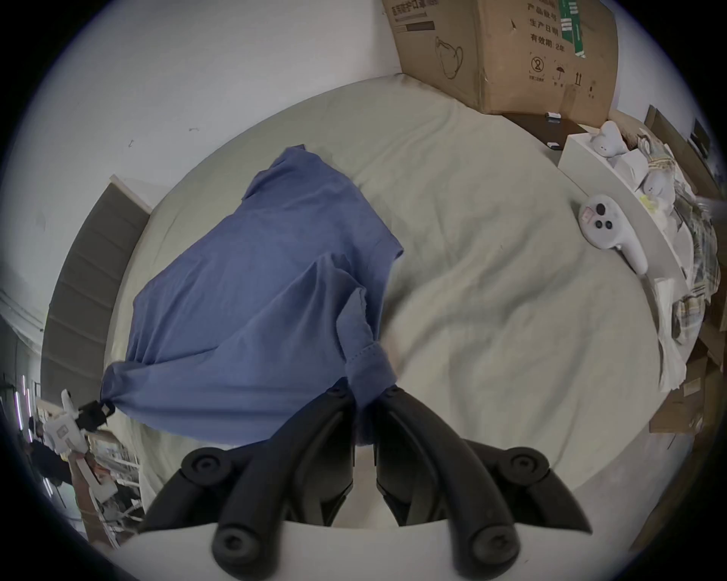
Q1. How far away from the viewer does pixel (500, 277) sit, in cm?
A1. Pixel (500, 277) has a depth from the camera of 17.6 cm.

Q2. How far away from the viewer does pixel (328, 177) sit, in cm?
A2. Pixel (328, 177) has a depth from the camera of 29.3 cm.

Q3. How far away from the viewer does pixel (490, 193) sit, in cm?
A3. Pixel (490, 193) has a depth from the camera of 21.6 cm.

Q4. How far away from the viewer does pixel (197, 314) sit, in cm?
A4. Pixel (197, 314) has a depth from the camera of 26.7 cm.

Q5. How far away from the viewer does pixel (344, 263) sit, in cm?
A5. Pixel (344, 263) has a depth from the camera of 22.1 cm.

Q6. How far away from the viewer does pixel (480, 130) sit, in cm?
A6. Pixel (480, 130) has a depth from the camera of 27.3 cm.

